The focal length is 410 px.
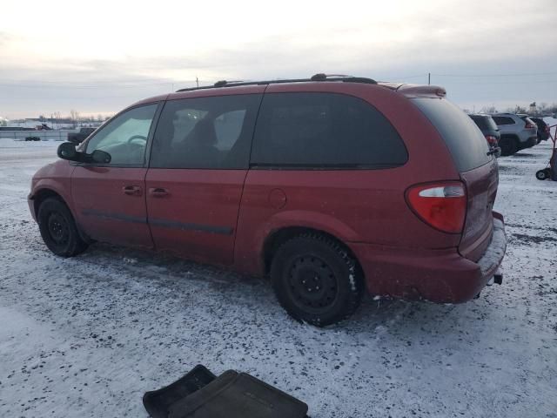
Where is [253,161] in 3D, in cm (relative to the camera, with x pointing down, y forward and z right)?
(-37, 320, -19)

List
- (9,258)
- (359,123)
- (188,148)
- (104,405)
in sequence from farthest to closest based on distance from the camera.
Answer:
(9,258) → (188,148) → (359,123) → (104,405)

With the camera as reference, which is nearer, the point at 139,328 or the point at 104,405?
the point at 104,405

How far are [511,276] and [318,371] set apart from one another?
247cm

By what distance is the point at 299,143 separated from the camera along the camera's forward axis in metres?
3.00

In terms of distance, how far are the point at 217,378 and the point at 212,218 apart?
1361mm

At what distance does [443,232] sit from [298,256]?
41.0 inches

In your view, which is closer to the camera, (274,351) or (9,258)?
(274,351)

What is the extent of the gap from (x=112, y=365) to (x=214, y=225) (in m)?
1.29

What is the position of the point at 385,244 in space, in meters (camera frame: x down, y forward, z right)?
(0.23, 2.70, 0.71)

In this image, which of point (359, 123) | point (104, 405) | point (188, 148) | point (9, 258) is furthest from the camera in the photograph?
point (9, 258)

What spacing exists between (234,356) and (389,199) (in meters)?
1.48

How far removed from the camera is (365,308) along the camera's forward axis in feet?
11.2

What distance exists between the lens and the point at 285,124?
123 inches

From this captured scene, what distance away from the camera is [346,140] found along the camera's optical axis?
2822 mm

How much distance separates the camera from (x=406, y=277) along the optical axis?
8.73 feet

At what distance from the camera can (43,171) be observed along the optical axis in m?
4.79

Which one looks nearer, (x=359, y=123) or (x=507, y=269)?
(x=359, y=123)

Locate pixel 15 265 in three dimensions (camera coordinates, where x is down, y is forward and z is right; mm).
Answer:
(630, 4570, -2955)

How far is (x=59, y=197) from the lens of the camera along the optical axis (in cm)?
471

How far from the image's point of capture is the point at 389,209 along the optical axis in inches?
103

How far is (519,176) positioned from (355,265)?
957 centimetres

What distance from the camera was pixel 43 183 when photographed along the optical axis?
4.74 meters
